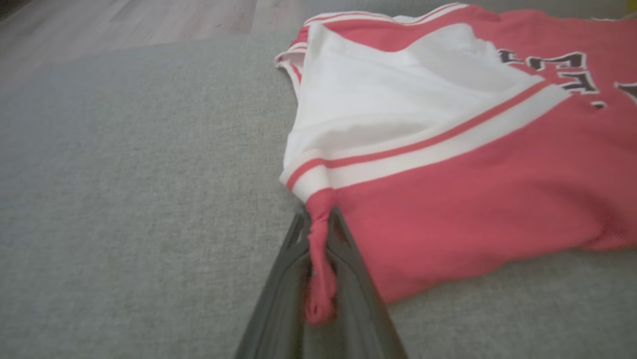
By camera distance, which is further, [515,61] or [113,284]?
[515,61]

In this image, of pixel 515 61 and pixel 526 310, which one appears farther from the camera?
pixel 515 61

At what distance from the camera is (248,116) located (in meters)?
0.143

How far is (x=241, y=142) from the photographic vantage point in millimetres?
131

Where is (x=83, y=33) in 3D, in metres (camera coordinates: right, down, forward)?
(-1.103, -0.736, 1.072)

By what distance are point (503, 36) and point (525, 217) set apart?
0.170 m

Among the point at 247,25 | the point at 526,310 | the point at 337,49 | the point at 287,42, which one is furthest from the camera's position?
the point at 247,25

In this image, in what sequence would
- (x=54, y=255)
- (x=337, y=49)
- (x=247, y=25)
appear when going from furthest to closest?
(x=247, y=25), (x=337, y=49), (x=54, y=255)

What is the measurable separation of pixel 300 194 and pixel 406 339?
0.063 meters

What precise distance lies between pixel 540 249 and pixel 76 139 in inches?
9.64

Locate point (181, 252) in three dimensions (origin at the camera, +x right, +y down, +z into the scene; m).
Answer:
(-0.056, 0.025, 0.098)

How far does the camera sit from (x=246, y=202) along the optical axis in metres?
0.109

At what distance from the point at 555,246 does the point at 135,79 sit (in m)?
0.271

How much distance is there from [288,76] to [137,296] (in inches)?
5.87

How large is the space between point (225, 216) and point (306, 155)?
0.145 ft

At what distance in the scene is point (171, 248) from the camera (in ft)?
0.327

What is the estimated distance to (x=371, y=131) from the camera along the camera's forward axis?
0.111 m

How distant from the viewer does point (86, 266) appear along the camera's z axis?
0.097m

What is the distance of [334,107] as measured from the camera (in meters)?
0.125

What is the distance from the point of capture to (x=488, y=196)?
0.305 feet

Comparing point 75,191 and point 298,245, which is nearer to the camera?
point 298,245

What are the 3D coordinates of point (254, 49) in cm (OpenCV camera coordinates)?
(-5.3, -11.6, 19.9)

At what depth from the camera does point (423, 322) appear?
0.081 m
